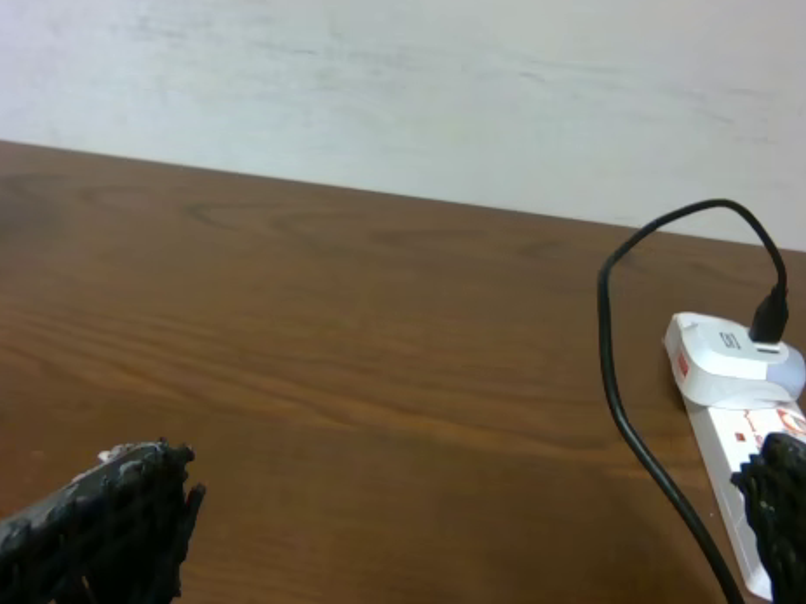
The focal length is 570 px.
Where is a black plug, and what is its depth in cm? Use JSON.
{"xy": [772, 314], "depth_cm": 33.3}
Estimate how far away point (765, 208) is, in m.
0.590
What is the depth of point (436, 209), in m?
0.601
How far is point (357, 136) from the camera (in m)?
0.606
